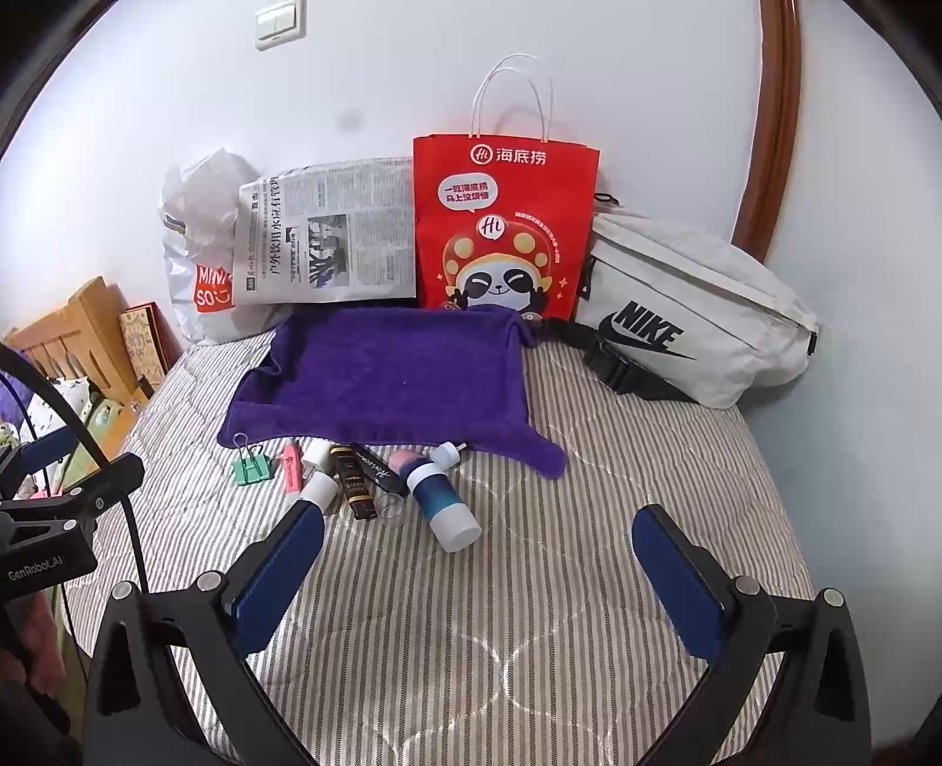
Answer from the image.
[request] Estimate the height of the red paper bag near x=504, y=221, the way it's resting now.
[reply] 26.6 centimeters.
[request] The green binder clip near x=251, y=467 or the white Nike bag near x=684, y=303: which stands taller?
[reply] The white Nike bag.
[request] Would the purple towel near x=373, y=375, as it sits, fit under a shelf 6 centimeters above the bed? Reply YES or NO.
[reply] YES.
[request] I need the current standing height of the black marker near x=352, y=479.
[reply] 2.6 centimeters.
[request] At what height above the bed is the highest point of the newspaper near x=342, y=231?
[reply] 23.7 centimeters.
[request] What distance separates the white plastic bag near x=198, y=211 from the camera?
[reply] 31.1 centimeters.
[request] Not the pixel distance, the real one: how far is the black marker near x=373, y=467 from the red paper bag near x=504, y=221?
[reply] 33.3 centimeters.
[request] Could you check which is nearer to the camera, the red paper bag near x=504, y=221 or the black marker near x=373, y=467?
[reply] The black marker.
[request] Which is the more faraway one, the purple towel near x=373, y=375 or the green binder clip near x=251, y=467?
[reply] The purple towel.
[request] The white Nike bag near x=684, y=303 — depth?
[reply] 37.6 centimeters.
